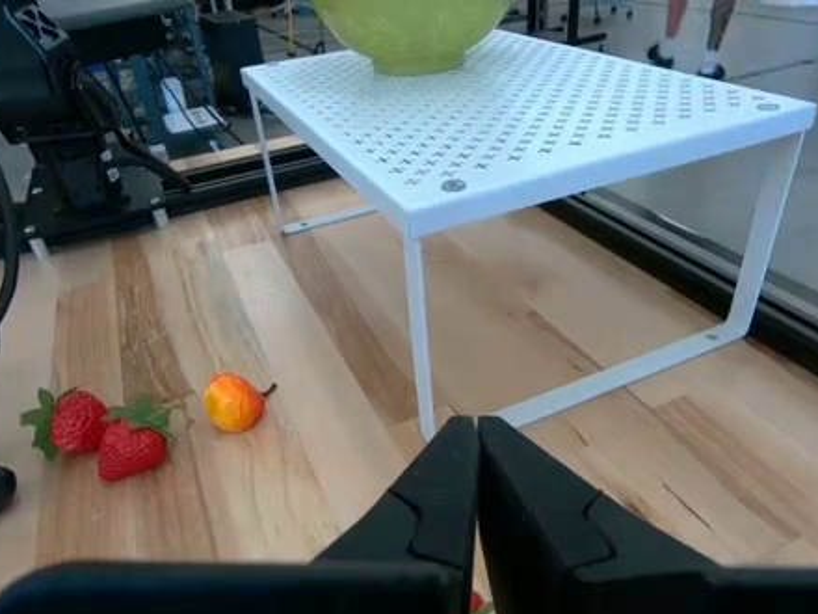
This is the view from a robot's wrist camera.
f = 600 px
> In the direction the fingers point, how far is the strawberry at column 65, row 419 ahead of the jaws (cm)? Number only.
18.5
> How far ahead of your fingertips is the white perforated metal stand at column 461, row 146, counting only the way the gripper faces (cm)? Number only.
19.8
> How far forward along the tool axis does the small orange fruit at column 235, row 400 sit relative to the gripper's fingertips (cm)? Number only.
19.8
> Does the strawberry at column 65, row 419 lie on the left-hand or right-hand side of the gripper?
left
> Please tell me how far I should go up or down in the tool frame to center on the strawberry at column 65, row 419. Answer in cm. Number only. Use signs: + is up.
-9.8
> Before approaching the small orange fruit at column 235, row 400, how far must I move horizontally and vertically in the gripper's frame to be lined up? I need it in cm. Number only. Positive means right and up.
(-11.3, -9.2)
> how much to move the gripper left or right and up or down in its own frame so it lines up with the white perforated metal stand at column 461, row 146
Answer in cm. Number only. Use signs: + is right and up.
(0.7, 4.0)
